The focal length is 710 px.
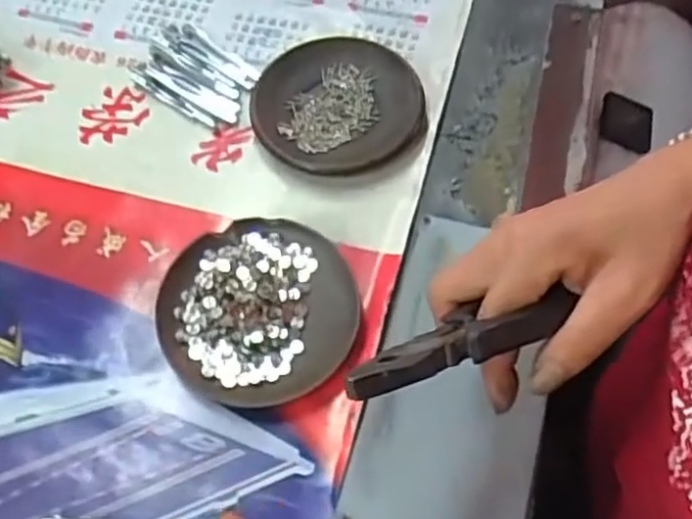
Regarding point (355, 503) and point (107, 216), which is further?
point (107, 216)

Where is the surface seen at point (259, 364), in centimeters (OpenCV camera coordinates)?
(-4.9, 6.0, 40.1)

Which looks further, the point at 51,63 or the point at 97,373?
the point at 51,63

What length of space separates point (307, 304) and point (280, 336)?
27mm

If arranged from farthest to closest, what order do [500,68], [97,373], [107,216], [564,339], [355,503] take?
[500,68] → [107,216] → [97,373] → [355,503] → [564,339]

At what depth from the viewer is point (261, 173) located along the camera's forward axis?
1.553ft

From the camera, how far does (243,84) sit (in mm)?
514

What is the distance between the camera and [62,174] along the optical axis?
1.579 ft

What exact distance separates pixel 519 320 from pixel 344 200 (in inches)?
7.37

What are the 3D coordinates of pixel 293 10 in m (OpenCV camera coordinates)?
(-0.041, -0.193, 0.551)

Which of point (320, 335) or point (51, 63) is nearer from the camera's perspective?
point (320, 335)

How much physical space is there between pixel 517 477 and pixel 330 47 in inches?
12.51

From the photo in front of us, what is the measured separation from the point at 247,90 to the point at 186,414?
0.236m

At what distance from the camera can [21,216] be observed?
0.465 metres

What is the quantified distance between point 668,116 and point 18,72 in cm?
106.0

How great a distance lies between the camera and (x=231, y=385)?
15.62 inches

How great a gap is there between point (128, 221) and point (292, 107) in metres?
0.135

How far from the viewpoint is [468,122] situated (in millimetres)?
494

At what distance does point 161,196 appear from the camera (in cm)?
47.0

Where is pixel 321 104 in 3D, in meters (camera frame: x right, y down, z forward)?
(-0.017, -0.108, 0.495)

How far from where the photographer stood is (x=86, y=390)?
407 millimetres

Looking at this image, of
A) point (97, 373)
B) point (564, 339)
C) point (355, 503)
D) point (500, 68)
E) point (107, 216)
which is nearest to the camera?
point (564, 339)

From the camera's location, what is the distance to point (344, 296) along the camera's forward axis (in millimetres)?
430
